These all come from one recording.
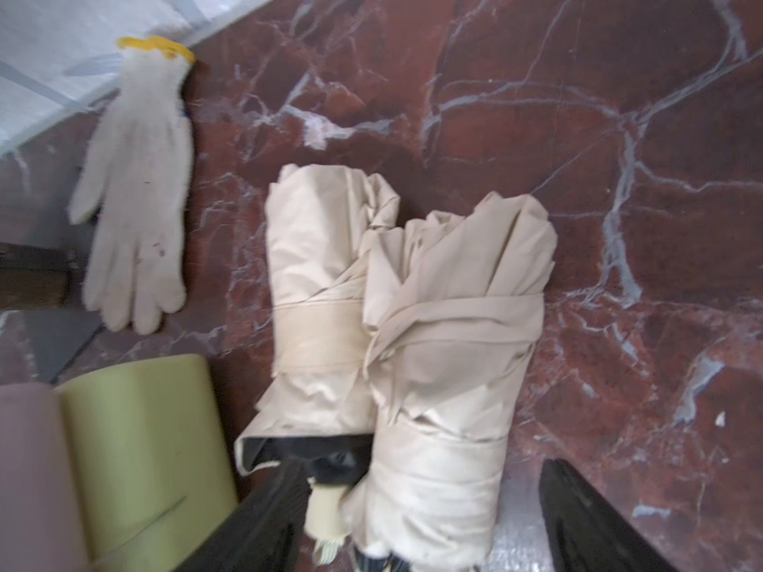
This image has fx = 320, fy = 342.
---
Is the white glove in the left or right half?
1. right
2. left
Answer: 2
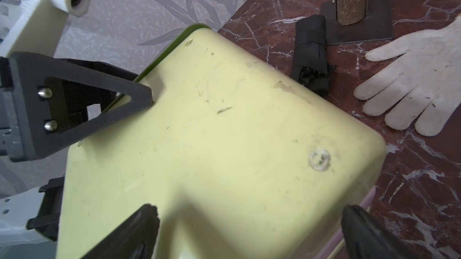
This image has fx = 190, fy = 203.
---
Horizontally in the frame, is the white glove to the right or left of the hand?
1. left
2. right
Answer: 2
